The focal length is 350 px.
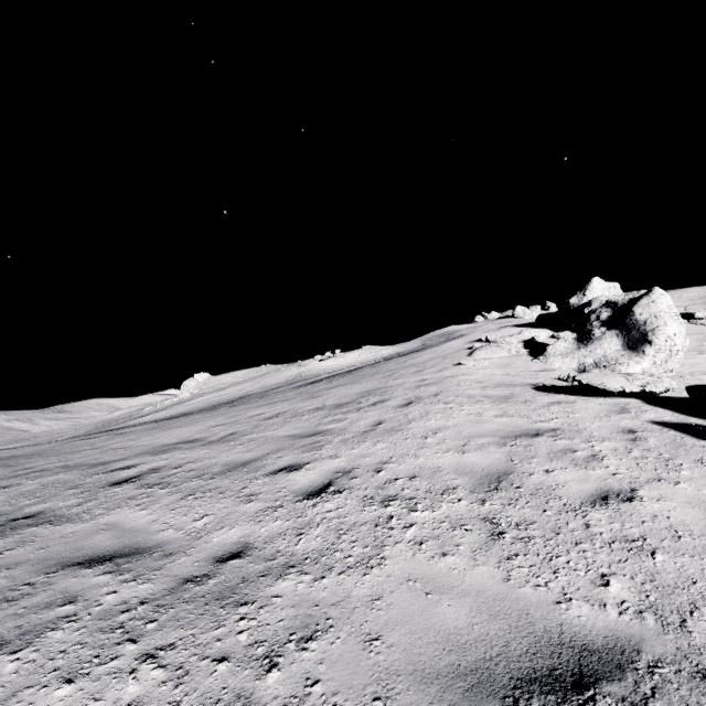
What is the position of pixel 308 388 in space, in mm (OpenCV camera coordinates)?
(-2037, 1635, 16094)

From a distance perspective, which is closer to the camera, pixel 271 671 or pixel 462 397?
pixel 271 671

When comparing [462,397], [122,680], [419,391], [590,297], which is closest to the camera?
[122,680]

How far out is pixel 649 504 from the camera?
11.4 ft

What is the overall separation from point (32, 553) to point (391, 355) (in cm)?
4349

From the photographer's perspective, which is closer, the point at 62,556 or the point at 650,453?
the point at 62,556

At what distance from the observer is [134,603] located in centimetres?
285

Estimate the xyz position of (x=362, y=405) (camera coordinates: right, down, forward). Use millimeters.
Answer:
(246, 1373, 9250)

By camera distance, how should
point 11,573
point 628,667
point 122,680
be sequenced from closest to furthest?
1. point 628,667
2. point 122,680
3. point 11,573

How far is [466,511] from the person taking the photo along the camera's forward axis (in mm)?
3744

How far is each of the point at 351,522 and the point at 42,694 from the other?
8.13ft

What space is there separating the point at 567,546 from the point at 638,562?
469 millimetres

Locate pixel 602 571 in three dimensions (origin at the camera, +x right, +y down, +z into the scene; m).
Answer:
(1.89, 1.66, 2.67)

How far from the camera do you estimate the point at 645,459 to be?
446 cm

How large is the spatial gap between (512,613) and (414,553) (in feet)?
3.10

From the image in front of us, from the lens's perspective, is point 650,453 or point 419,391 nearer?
point 650,453

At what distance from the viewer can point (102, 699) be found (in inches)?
78.7

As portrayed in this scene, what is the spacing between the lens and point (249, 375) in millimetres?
60594

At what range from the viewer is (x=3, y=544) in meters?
4.27

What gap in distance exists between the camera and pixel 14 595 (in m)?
3.15

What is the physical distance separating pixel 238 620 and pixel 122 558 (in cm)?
190

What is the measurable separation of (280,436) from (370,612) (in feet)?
18.4

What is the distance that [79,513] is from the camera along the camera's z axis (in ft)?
16.9
